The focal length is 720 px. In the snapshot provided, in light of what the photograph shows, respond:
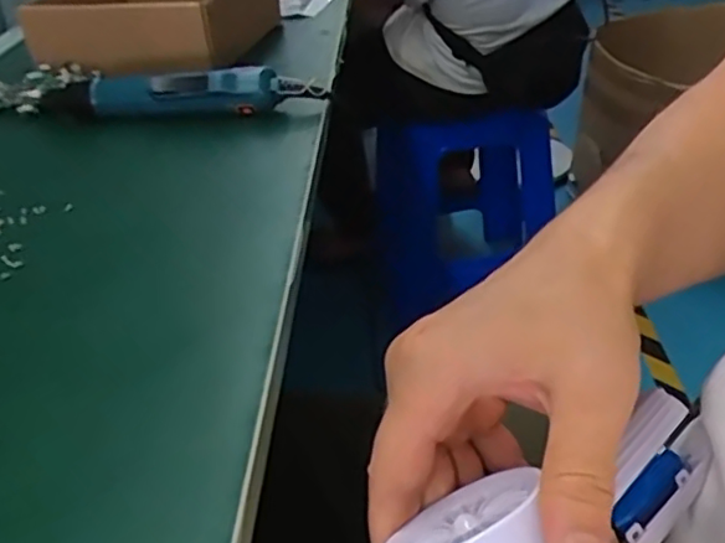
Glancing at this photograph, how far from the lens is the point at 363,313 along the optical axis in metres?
1.42

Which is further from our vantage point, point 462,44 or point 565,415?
point 462,44

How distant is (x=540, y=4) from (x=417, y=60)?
0.703ft

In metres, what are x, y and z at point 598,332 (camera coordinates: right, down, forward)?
(0.080, 0.021, 0.242)

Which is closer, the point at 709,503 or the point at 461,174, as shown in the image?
the point at 709,503

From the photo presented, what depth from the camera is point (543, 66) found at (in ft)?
4.07

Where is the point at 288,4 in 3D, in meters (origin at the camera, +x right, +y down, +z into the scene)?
(-0.087, -0.317, 0.850)

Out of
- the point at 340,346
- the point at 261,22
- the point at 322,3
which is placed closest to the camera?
the point at 261,22

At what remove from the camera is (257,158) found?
62.9 centimetres

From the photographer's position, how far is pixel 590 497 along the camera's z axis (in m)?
0.21

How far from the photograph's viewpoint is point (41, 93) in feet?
2.06

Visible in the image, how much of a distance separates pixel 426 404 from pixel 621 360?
6.6 centimetres

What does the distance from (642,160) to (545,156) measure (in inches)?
43.95

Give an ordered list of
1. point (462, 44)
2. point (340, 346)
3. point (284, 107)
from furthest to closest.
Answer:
point (340, 346) > point (462, 44) > point (284, 107)

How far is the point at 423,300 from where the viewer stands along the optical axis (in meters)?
1.52

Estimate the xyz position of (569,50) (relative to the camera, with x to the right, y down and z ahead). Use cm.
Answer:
(36.0, -38.6, 125.0)

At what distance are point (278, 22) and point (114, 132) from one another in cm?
31.0

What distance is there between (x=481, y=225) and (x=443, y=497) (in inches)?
64.38

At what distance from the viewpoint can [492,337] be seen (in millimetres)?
244

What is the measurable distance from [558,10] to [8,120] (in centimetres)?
91.5

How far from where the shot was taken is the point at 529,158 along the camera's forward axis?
54.75 inches

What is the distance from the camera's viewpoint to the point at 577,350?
237mm

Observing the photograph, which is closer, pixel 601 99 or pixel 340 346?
pixel 340 346
